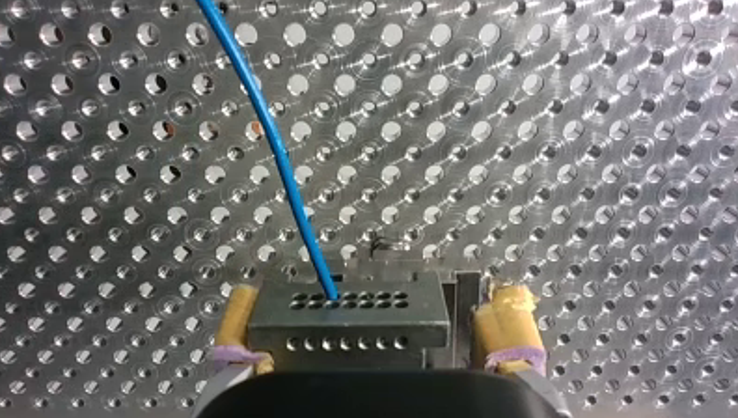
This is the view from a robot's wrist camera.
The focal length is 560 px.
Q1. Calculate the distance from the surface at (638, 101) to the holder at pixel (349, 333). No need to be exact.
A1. 197 mm

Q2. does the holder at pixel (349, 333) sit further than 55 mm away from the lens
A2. yes

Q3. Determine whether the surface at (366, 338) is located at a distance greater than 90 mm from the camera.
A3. yes

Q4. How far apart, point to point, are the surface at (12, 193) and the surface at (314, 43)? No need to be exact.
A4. 159 mm

